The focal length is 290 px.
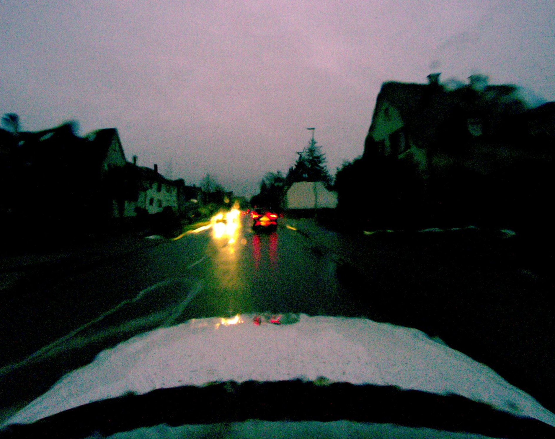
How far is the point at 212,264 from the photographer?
8.18m

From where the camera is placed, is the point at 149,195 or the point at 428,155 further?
the point at 149,195

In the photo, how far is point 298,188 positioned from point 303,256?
53.5 metres

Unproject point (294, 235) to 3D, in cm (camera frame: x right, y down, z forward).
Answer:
(358, 334, 6225)

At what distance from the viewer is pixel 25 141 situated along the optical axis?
1011 inches

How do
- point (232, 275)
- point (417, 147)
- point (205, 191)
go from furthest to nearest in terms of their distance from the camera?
point (205, 191) → point (417, 147) → point (232, 275)

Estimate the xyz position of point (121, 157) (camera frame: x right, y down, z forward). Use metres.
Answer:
(-15.91, -6.25, 28.65)

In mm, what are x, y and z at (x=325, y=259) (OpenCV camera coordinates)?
(1412, 1171, 8639)

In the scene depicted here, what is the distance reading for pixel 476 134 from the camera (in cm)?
1700

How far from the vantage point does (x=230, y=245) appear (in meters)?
12.6

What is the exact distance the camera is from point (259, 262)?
823cm

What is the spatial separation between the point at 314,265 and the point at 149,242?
422 inches

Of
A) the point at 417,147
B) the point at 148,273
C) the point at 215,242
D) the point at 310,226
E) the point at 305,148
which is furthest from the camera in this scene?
the point at 305,148

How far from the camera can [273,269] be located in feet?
24.3

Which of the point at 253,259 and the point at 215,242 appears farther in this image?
the point at 215,242

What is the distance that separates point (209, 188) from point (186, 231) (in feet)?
163

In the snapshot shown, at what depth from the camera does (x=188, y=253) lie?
1036 centimetres

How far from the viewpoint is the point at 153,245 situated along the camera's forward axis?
14.1m

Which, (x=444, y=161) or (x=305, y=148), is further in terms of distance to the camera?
(x=305, y=148)

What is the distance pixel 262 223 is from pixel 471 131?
13921mm

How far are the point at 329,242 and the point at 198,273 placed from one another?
6.82 m

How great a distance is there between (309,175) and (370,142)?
42.0m

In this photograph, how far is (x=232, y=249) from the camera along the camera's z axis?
11.3 metres
